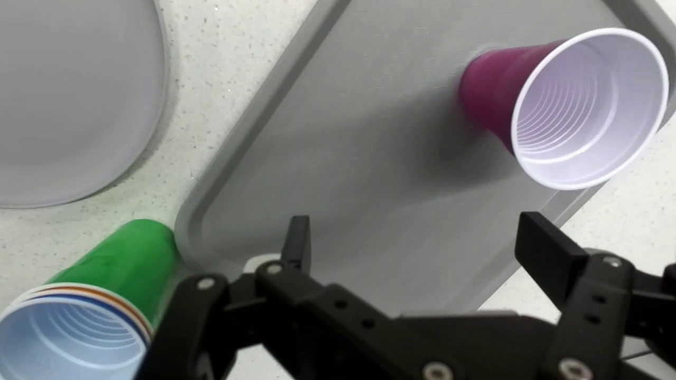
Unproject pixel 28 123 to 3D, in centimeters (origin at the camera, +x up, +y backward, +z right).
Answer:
(5.3, -30.5, -24.5)

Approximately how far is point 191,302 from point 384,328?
5.0cm

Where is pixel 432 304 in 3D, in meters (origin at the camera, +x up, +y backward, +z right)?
(-0.127, -0.430, 0.102)

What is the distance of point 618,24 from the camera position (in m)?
0.325

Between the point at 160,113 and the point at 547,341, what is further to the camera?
the point at 160,113

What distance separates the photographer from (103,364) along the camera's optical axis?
264 millimetres

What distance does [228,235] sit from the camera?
14.61 inches

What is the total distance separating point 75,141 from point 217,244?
0.146 meters

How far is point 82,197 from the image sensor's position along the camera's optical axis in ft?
1.113

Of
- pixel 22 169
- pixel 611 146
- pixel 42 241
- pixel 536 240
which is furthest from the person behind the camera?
pixel 42 241

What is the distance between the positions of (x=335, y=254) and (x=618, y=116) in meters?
0.258

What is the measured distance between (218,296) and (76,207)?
1.039 ft

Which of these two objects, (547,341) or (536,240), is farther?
(536,240)

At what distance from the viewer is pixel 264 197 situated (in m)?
0.360

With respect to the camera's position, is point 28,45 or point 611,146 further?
point 28,45

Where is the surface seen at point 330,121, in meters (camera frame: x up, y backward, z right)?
(0.060, -0.336, -0.009)

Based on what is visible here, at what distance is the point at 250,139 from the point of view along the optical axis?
1.094 feet

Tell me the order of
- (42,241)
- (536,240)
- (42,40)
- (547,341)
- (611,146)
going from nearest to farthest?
(547,341)
(536,240)
(611,146)
(42,40)
(42,241)

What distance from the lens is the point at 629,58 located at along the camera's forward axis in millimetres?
215

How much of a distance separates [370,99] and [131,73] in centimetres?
18.9

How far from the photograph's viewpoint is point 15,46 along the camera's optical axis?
11.17 inches

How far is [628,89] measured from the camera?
0.229m

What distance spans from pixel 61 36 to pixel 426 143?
0.981 feet
